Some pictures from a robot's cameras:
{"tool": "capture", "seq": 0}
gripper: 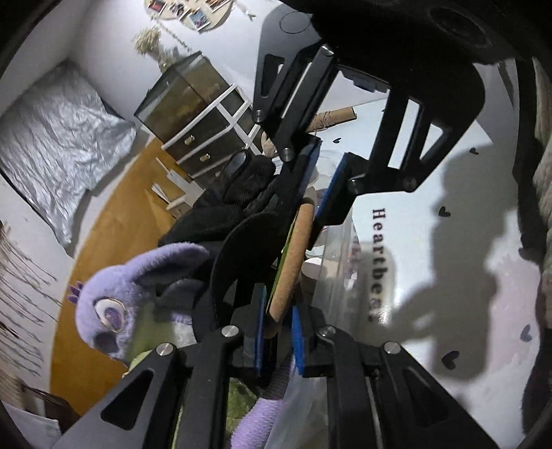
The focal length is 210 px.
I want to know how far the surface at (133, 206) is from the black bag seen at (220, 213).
The vector from the surface at (133, 206) to the black bag seen at (220, 213) has a length of 81.2 cm.

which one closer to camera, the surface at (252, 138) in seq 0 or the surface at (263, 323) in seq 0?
Between the surface at (263, 323) in seq 0 and the surface at (252, 138) in seq 0, the nearer to the camera turns out to be the surface at (263, 323) in seq 0.

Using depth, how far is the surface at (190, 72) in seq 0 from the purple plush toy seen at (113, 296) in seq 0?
The surface at (190, 72) in seq 0 and the purple plush toy seen at (113, 296) in seq 0 are 67.1 cm apart.

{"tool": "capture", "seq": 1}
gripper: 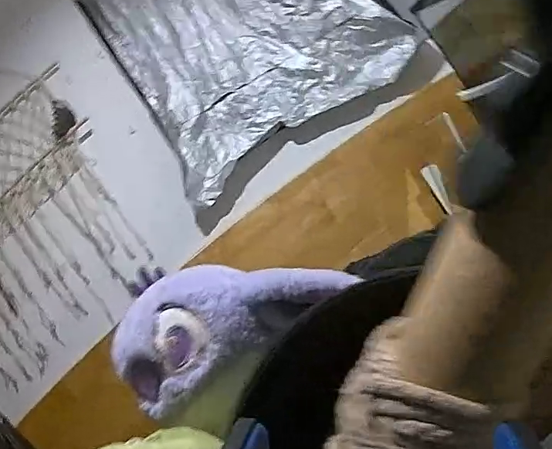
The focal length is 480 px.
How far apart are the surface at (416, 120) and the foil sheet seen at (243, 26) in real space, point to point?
The real-world distance between the surface at (416, 120) and the foil sheet seen at (243, 26) is approximately 48.1 cm.

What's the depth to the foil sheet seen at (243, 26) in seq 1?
The z-distance from the camera to the foil sheet seen at (243, 26) in seq 1 is 110.4 cm.

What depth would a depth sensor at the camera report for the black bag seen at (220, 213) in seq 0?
The estimated depth of the black bag seen at (220, 213) in seq 0 from the camera is 25.4 cm.

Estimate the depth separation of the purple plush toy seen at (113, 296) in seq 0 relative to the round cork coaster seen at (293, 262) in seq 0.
Along the optical axis, the purple plush toy seen at (113, 296) in seq 0 is offset behind the round cork coaster seen at (293, 262) in seq 0 by 5.9 cm.

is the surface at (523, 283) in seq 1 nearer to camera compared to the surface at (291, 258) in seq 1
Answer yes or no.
Yes

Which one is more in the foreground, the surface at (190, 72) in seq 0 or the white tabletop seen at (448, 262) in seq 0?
The nearer to the camera, of the surface at (190, 72) in seq 0 and the white tabletop seen at (448, 262) in seq 0, is the white tabletop seen at (448, 262) in seq 0.

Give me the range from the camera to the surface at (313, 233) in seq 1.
The surface at (313, 233) in seq 1 sits 104.0 cm from the camera.

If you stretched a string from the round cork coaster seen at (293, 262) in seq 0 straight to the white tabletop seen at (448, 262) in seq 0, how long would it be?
The round cork coaster seen at (293, 262) in seq 0 and the white tabletop seen at (448, 262) in seq 0 are 30.8 cm apart.

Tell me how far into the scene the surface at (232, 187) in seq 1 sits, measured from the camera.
The camera is separated from the surface at (232, 187) in seq 1 by 104.1 cm.

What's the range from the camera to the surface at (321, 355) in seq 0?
The distance between the lens and the surface at (321, 355) in seq 0 is 7.3 cm.

